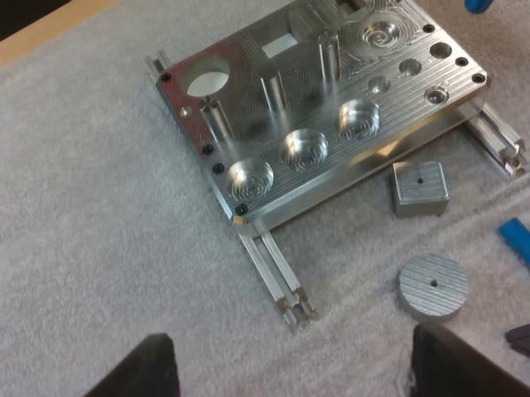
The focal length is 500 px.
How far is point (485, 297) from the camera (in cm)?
40.0
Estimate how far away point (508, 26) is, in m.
0.51
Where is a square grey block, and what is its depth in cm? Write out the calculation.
Position in the image: (418, 182)
Opposite edges: (393, 190), (446, 186)
Size in the image = sqrt((446 - 393)^2 + (190 - 186)^2) = 53 px
Actual size: about 4.2 cm
Distance = focal length * actual size / size in the image = 500 * 4.2 / 53 = 39.6 cm
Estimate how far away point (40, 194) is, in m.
0.52
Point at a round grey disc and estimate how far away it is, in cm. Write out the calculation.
Position in the image: (433, 281)
Opposite edges: (399, 288), (468, 288)
Size in the image = 468 - 399 = 69 px
Actual size: about 4.9 cm
Distance = focal length * actual size / size in the image = 500 * 4.9 / 69 = 35.5 cm
